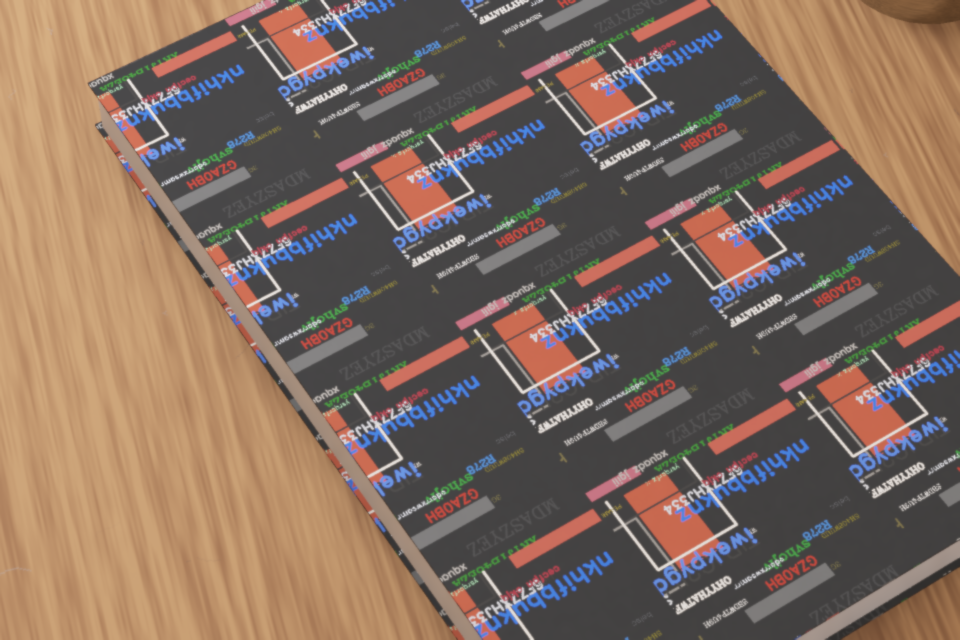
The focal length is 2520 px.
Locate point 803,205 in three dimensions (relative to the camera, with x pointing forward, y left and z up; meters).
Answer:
(0.699, -0.090, 0.032)

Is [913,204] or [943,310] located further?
[913,204]

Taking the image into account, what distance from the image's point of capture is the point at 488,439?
0.656 m

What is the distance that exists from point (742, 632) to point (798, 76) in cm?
19.7

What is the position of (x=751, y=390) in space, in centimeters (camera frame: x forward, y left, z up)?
(66.6, -7.2, -1.9)

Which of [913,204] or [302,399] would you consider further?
[913,204]

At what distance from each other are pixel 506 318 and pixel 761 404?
7.2 centimetres

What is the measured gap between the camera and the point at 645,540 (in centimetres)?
64.1

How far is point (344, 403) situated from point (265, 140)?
90 millimetres

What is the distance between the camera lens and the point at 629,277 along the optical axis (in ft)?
2.247

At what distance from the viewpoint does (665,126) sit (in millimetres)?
713

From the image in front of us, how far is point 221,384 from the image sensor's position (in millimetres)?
687

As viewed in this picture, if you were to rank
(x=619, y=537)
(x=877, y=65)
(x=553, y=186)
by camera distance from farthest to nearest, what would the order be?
(x=877, y=65) → (x=553, y=186) → (x=619, y=537)

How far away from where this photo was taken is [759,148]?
0.710 metres

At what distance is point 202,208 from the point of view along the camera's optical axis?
694mm

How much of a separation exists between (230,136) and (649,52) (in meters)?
0.123

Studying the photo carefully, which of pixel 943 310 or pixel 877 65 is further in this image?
pixel 877 65

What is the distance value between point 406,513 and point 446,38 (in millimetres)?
157

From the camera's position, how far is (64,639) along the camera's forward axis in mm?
644

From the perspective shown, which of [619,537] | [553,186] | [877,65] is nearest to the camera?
[619,537]

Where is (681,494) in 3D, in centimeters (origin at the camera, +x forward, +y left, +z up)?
(64.8, -5.2, -4.5)

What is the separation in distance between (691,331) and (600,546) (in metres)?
0.070

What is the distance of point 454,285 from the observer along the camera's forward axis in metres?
0.682
